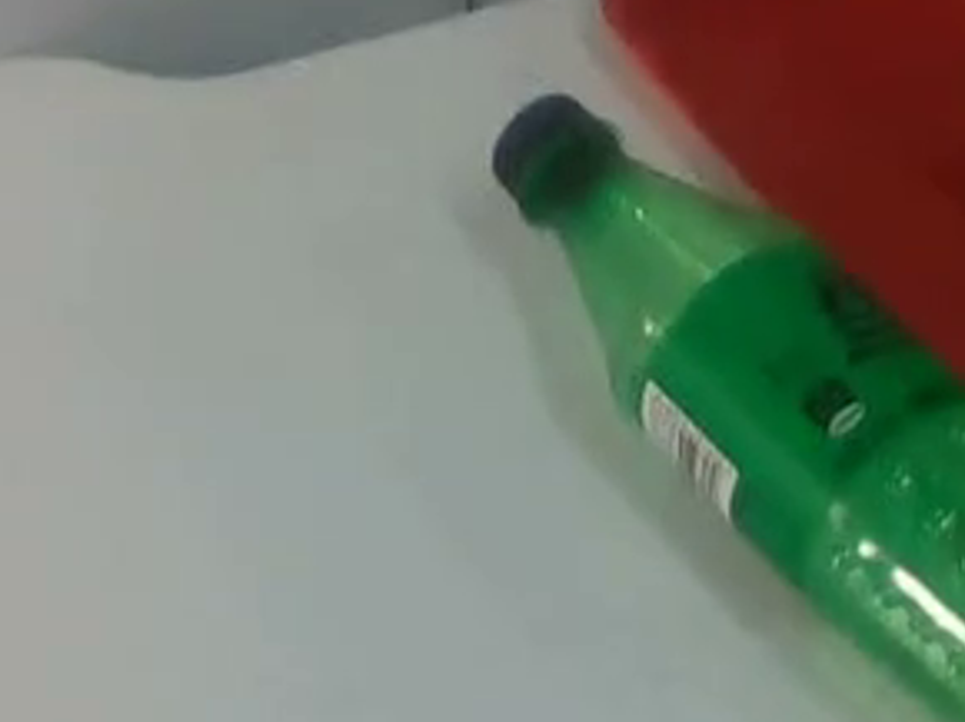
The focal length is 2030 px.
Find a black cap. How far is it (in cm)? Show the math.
Position in the image: (557, 141)
Opposite edges: (510, 191), (588, 113)
Apparent size = √((588 - 510)² + (191 - 113)²) = 110 px
Real size ≈ 2.7 cm
Depth = focal length × real size / apparent size = 2030 × 2.7 / 110 = 49.8 cm
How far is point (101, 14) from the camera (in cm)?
57.1
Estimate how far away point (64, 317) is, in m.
0.516
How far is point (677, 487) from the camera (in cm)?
49.4
